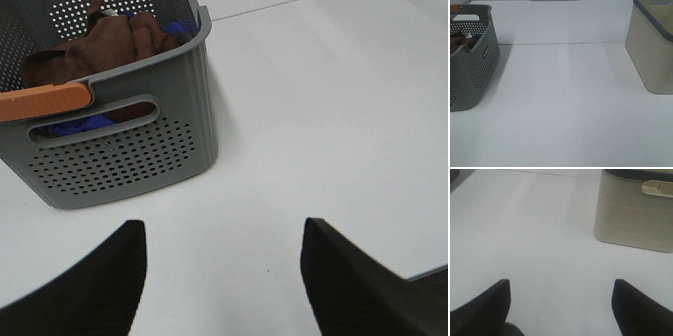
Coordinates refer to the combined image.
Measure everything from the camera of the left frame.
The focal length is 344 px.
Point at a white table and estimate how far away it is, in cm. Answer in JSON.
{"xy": [330, 119], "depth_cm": 49.5}
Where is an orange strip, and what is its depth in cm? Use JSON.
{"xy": [41, 102], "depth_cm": 28.7}
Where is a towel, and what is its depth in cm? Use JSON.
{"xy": [105, 41], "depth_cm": 42.1}
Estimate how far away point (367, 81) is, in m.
0.540
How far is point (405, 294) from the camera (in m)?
0.073
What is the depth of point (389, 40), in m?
0.603
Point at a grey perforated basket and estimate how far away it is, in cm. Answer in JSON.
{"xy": [140, 150], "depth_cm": 37.4}
